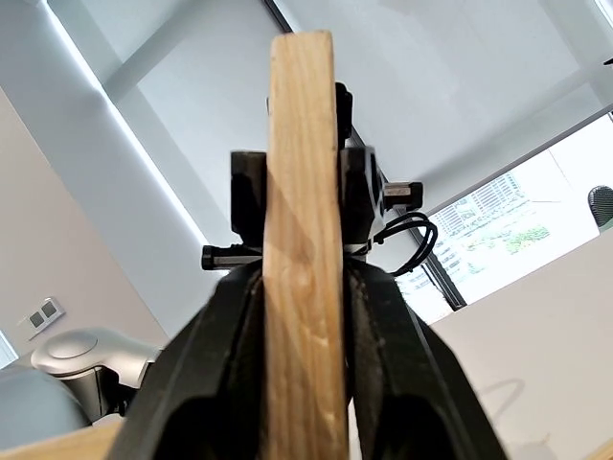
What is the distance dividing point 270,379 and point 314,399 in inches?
0.45

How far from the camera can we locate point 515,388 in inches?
13.15

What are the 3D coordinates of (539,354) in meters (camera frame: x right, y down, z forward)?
(0.285, 0.131, 0.356)

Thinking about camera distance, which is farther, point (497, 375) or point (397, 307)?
point (497, 375)

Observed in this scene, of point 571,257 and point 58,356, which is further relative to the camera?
point 571,257

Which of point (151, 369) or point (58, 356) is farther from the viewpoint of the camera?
point (58, 356)

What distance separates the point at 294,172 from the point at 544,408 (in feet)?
1.21

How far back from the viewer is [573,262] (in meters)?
0.47

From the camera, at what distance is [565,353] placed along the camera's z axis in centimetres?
33.5

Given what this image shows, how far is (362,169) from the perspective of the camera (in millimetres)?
82

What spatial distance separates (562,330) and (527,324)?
4.7cm

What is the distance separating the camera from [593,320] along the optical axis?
0.35 m

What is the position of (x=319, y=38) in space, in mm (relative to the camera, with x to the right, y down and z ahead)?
(5, -76, 106)

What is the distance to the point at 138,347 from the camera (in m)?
0.34

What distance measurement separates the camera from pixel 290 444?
0.222 feet

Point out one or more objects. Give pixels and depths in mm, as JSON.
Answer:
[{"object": "bar", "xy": [302, 240], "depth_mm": 80}]

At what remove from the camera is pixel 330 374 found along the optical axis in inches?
2.74

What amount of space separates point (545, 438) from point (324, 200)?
1.117 ft
